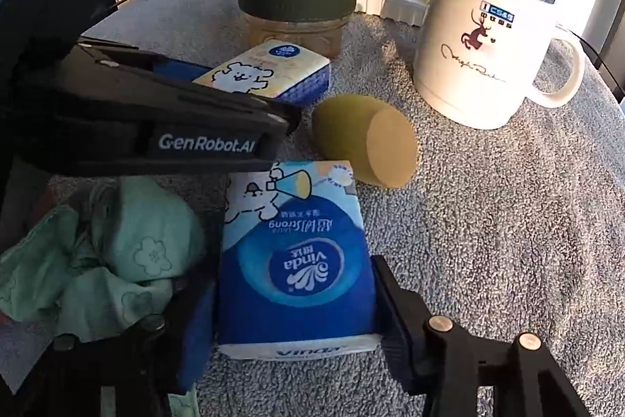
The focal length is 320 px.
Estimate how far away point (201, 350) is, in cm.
7.6
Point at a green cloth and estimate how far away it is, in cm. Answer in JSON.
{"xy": [100, 265], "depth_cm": 9.6}
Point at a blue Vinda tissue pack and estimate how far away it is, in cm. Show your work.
Location: (295, 270)
Edge pixels: (221, 267), (368, 254)
Span in the image = √((368 − 221)² + (267 − 254)²) = 148 px
Physical span ≈ 4.8 cm
Distance from the camera = focal length × physical span / span in the image = 320 × 4.8 / 148 = 10.4 cm
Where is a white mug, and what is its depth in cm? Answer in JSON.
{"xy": [489, 28], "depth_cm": 13.6}
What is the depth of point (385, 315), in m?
0.086
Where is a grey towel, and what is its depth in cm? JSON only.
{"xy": [535, 223], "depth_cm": 14.1}
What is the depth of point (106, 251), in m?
0.093
